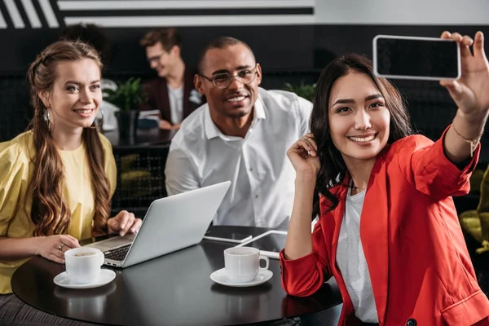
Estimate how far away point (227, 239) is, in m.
2.451
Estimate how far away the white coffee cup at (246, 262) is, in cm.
187.2
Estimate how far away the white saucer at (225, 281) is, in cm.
191.1
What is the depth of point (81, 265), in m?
1.883
